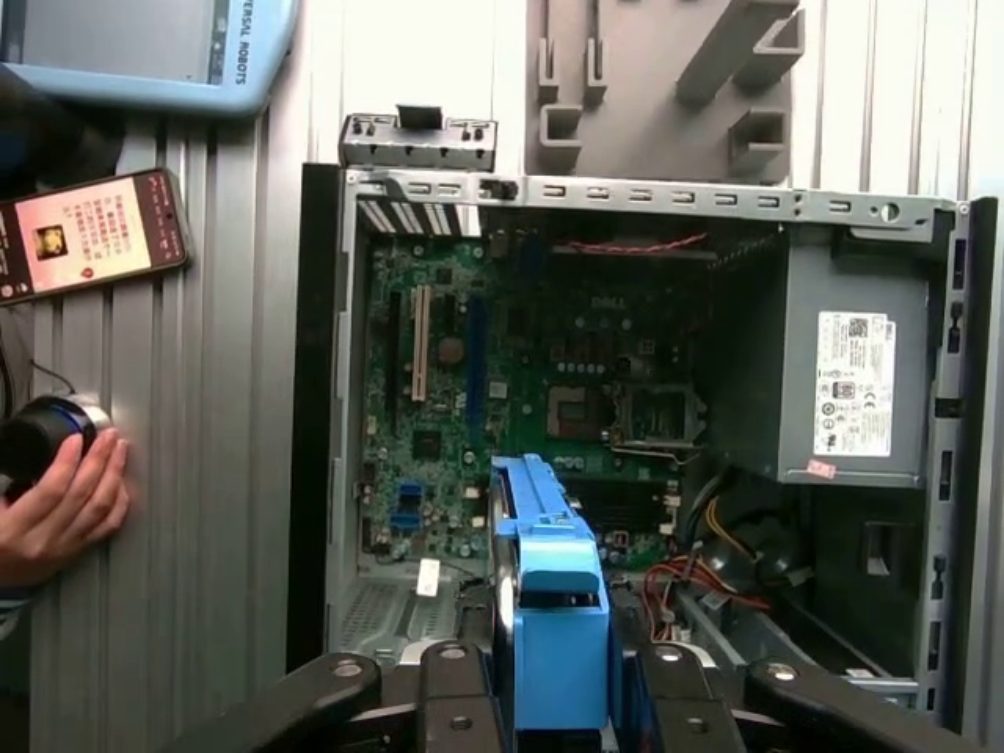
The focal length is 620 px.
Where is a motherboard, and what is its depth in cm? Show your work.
Location: (527, 345)
Endpoints: (366, 394), (702, 406)
Size in the image = sqrt((702 - 366)^2 + (406 - 394)^2) = 336 px
Physical size ≈ 24.8 cm
Depth = focal length * physical size / size in the image = 620 * 24.8 / 336 = 45.8 cm
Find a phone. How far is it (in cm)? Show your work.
Location: (113, 228)
Endpoints: (76, 186), (98, 284)
Size in the image = sqrt((98 - 76)^2 + (284 - 186)^2) = 100 px
Physical size ≈ 7.7 cm
Depth = focal length * physical size / size in the image = 620 * 7.7 / 100 = 47.7 cm
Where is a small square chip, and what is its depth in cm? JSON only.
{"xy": [427, 440], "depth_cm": 46.8}
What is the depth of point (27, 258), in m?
0.473
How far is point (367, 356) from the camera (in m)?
0.469
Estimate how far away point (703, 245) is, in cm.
33.0
